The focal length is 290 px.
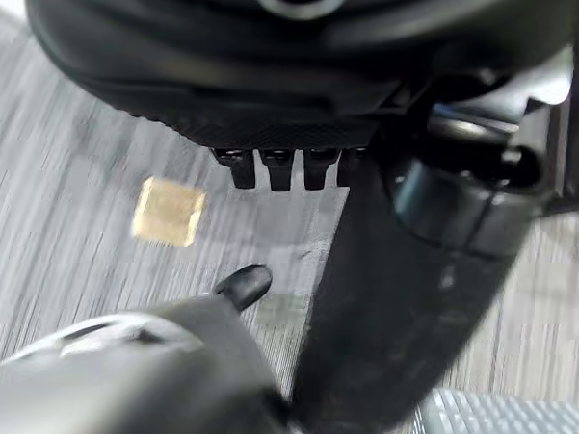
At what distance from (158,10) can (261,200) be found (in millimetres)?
566

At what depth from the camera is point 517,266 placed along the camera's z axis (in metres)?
0.65

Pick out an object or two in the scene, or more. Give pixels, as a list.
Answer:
- small tan square (169, 212)

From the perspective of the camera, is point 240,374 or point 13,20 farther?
point 13,20

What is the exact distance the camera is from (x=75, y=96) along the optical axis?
0.60m

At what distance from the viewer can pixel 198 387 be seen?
9.8 centimetres

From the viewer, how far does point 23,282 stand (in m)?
0.54

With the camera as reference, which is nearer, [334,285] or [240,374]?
[334,285]

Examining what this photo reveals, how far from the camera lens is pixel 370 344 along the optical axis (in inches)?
2.69

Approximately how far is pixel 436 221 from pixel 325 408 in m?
0.06

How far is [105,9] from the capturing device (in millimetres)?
43

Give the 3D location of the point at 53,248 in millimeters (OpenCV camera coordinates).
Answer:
(-435, 59, 555)

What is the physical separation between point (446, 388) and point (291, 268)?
41.4 centimetres

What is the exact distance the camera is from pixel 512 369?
23.99 inches

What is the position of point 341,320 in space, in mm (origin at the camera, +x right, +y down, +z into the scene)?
(13, 26, 70)

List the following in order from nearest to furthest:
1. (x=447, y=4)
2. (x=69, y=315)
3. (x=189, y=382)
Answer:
(x=447, y=4) < (x=189, y=382) < (x=69, y=315)

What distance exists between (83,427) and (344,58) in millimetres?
100

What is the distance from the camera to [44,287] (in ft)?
1.79
